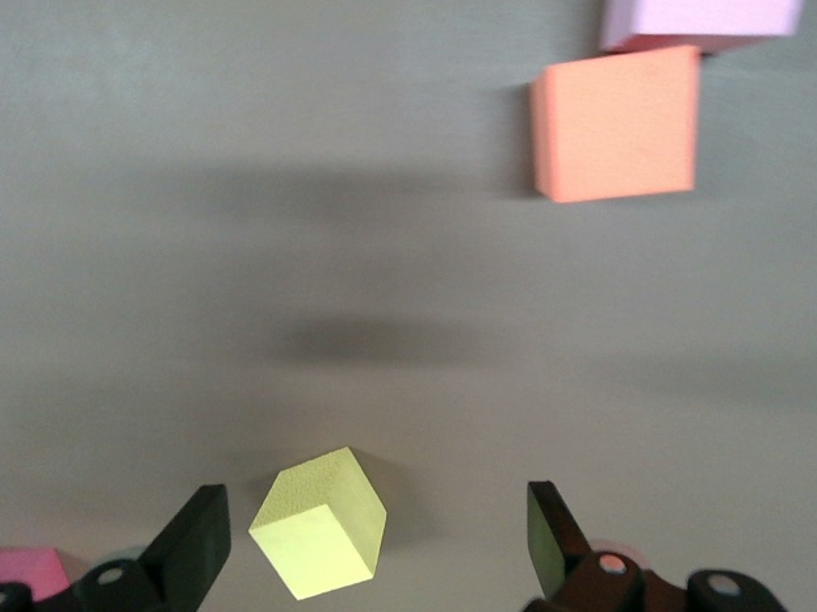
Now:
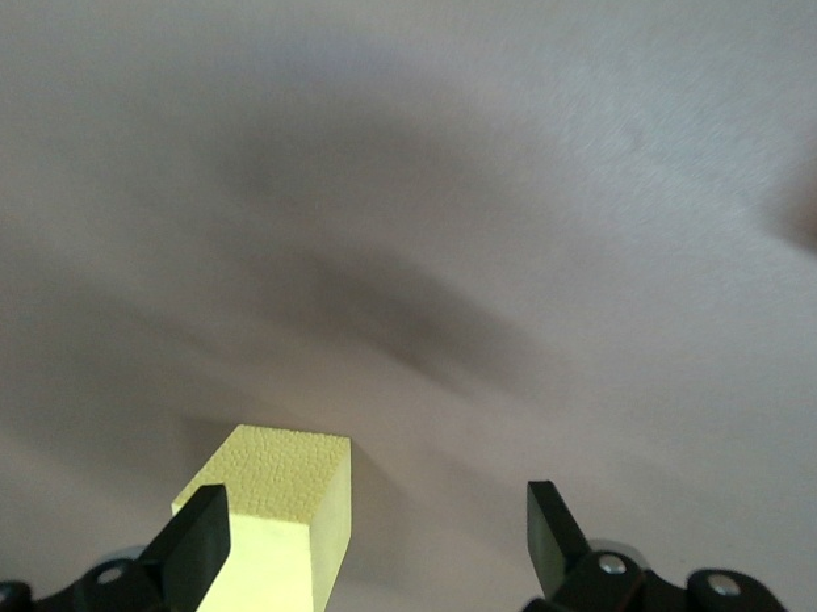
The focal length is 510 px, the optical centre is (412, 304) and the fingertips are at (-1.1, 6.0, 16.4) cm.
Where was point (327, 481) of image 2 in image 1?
[336, 476]
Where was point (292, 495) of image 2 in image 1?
[315, 493]
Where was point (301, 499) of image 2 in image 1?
[321, 493]
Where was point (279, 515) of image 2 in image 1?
[309, 507]
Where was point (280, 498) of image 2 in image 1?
[308, 498]
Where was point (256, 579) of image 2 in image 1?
[318, 555]
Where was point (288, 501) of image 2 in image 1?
[313, 497]
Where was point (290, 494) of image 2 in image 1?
[314, 493]
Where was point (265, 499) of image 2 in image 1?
[300, 502]
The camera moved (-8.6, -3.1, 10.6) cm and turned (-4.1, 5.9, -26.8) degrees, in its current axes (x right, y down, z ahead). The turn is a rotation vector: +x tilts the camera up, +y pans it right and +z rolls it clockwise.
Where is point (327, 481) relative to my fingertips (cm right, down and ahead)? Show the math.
Same point in image 1: (336, 476)
Lens distortion: small
Corrected for the turn = (336, 476) rotated by (4.1, -5.9, 26.8) degrees = (223, 377)
Parallax in x = 223 - 327 = -104 px
Pixels from centre = 223 - 412 = -189 px
Depth = (focal length * move right - pixels from centre * move ahead) / parallax = (510 * (-8.6) - (-189) * 10.6) / (-104) = (-4386 - (-2003.4)) / (-104) = -2382.6 / (-104) = 22.9 cm
Right of the camera = (x - centre x) * depth / focal length = (327 - 412) * 22.9 / 510 = -3.8 cm
Down from the camera = (y - centre y) * depth / focal length = (481 - 304) * 22.9 / 510 = 7.9 cm
Offset = (right, down, depth) - fingertips = (-3.8, 7.9, 22.9) - (-1.1, 6.0, 16.4) = (-2.7, 1.9, 6.5) cm
Between the fingers? no
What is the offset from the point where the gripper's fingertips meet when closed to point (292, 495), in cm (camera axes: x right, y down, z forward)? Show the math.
Same point in image 1: (315, 493)
Lens distortion: small
Corrected for the turn = (315, 493) rotated by (4.1, -5.9, 26.8) degrees = (195, 383)
Parallax in y = 383 - 495 = -112 px
Pixels from centre = 383 - 304 = 79 px
Depth = (focal length * move down - pixels from centre * move ahead) / parallax = (510 * (-3.1) - 79 * 10.6) / (-112) = (-1581 - 837.4) / (-112) = -2418.4 / (-112) = 21.6 cm
Right of the camera = (x - centre x) * depth / focal length = (292 - 412) * 21.6 / 510 = -5.1 cm
Down from the camera = (y - centre y) * depth / focal length = (495 - 304) * 21.6 / 510 = 8.1 cm
Offset = (right, down, depth) - fingertips = (-5.1, 8.1, 21.6) - (-1.1, 6.0, 16.4) = (-4.0, 2.1, 5.2) cm
Between the fingers? no
